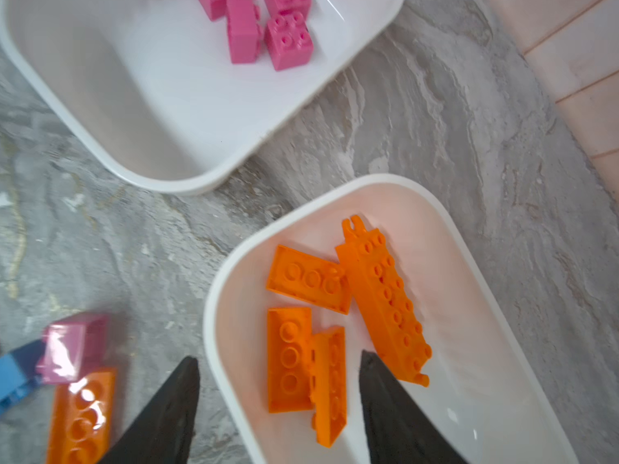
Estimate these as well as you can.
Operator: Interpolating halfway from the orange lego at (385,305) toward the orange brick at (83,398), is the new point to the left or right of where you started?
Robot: left
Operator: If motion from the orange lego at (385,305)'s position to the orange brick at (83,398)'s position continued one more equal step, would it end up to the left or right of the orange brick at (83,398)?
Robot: left
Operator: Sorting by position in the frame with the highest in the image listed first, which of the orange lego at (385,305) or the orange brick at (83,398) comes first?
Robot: the orange lego
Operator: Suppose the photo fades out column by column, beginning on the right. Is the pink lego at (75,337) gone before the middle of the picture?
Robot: no
